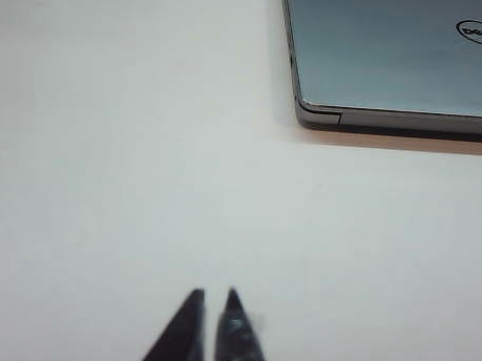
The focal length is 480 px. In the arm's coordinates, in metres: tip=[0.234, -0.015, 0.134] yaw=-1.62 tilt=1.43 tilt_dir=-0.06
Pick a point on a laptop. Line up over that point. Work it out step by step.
Laptop: pixel (413, 54)
Spot straight below the gripper: below the image
Offset right in the image ≈ 0.128 m
Offset up in the image ≈ 0.267 m
Image right, in the arm's axes = (cos(yaw), sin(yaw)) = (cos(-1.62), sin(-1.62)) = (-0.049, -0.999)
Image up, in the arm's axes = (-sin(yaw), cos(yaw)) = (0.999, -0.049)
Move = offset right × image right + offset up × image up = 0.128 × (-0.049, -0.999) + 0.267 × (0.999, -0.049) = (0.260, -0.141) m
New position = tip + move = (0.234, -0.015) + (0.260, -0.141) = (0.494, -0.156) m
Length of the move = √(0.260² + (-0.141)²) = 0.296 m
Lined up before moving (within 0.02 m)? 0.296 ≥ 0.02, so no
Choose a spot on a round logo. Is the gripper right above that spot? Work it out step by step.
Round logo: pixel (480, 33)
Spot straight below the gripper: below the image
Offset right in the image ≈ 0.195 m
Offset up in the image ≈ 0.311 m
Image right, in the arm's axes = (cos(yaw), sin(yaw)) = (cos(-1.62), sin(-1.62)) = (-0.049, -0.999)
Image up, in the arm's axes = (-sin(yaw), cos(yaw)) = (0.999, -0.049)
Move = offset right × image right + offset up × image up = 0.195 × (-0.049, -0.999) + 0.311 × (0.999, -0.049) = (0.301, -0.210) m
New position = tip + move = (0.234, -0.015) + (0.301, -0.210) = (0.535, -0.225) m
Length of the move = √(0.301² + (-0.210)²) = 0.367 m
Lined up (within 0.02 m)? 0.367 ≥ 0.02, so no
